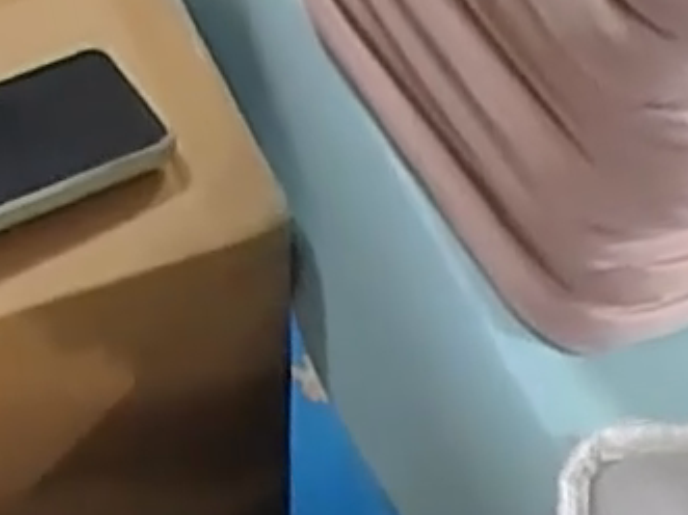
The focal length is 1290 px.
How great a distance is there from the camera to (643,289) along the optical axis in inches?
16.76

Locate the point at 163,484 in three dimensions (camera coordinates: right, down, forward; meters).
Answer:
(-0.088, 0.111, 0.624)

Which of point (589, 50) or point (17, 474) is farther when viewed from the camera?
point (17, 474)

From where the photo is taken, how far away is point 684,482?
39.9 centimetres

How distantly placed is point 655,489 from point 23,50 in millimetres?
335

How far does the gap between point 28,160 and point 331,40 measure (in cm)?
12.8

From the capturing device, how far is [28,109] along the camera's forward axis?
536 millimetres

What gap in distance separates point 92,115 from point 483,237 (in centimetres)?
17.4

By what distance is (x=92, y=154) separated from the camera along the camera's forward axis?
51.4 cm

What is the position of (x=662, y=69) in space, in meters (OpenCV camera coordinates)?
(0.075, -0.044, 0.327)

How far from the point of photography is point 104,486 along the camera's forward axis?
0.616m

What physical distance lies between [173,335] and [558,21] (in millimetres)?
260

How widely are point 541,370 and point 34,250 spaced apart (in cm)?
20.1

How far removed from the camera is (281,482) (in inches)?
25.21

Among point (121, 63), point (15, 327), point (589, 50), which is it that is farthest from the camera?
point (121, 63)

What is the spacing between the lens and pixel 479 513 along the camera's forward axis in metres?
0.466

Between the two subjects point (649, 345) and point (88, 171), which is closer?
point (649, 345)

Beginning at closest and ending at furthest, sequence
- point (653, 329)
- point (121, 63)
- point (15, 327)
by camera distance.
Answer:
point (653, 329) → point (15, 327) → point (121, 63)

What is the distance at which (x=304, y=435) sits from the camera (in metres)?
1.261

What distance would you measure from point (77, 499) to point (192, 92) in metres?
0.209

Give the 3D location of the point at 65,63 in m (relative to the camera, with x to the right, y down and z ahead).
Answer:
(-0.119, -0.083, 0.556)

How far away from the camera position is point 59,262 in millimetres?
501
